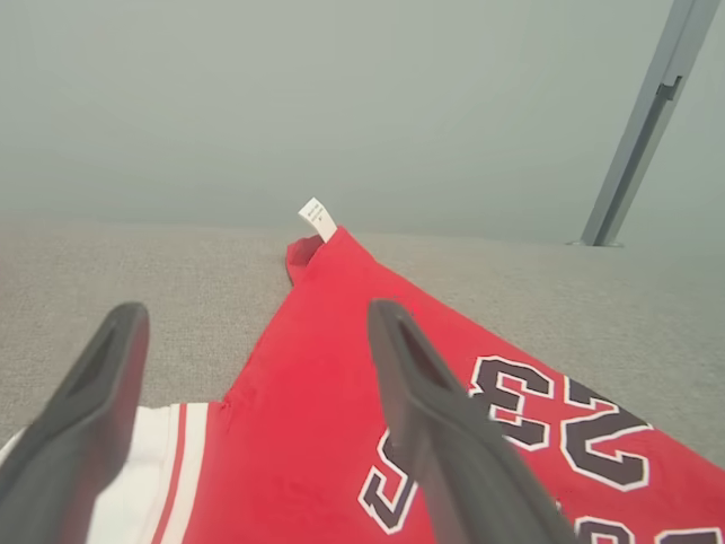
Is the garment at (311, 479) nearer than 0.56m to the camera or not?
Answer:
Yes
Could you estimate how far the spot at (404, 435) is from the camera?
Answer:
0.09m
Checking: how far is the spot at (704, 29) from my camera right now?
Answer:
0.85m
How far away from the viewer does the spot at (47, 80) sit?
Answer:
0.67m
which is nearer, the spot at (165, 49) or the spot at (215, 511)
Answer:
The spot at (215, 511)
